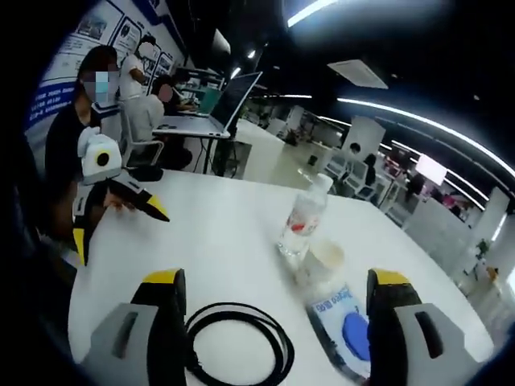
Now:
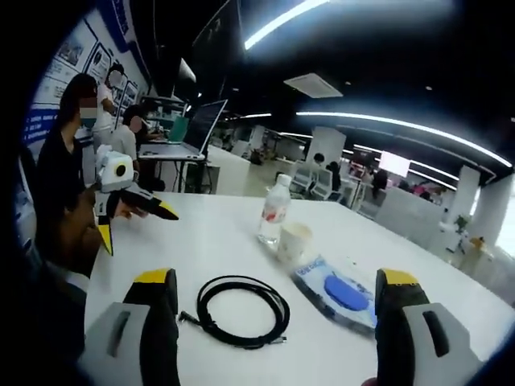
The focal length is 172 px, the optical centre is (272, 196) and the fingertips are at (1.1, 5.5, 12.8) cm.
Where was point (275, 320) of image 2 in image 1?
[274, 364]
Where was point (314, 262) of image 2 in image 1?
[338, 293]
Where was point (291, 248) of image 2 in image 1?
[315, 274]
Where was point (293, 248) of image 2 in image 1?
[317, 276]
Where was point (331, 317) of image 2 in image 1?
[338, 366]
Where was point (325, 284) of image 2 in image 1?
[344, 324]
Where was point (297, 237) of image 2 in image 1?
[325, 266]
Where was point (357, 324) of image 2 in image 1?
[362, 378]
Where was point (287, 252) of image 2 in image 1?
[309, 278]
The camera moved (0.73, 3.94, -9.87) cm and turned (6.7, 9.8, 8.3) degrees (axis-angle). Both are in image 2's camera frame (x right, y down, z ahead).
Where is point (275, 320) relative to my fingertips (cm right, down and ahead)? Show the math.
Same point in image 1: (274, 364)
Lens distortion: too large to triangulate
Depth ≈ 20.9 cm
Right of the camera ≈ 0.4 cm
Down from the camera ≈ 18.6 cm
Offset = (right, down, depth) - fingertips = (0.4, 18.6, 20.9) - (1.1, 5.5, 12.8) = (-0.7, 13.1, 8.1) cm
If I closed now, would that point be between the fingertips? no
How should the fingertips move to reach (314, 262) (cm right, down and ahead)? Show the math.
Same point in image 1: (338, 293)
Lens distortion: too large to triangulate
Depth ≈ 34.4 cm
Right of the camera ≈ 9.0 cm
Down from the camera ≈ 14.3 cm
Offset = (right, down, depth) - fingertips = (9.0, 14.3, 34.4) - (1.1, 5.5, 12.8) = (7.9, 8.8, 21.6) cm
If I closed now, would that point be between the fingertips? no
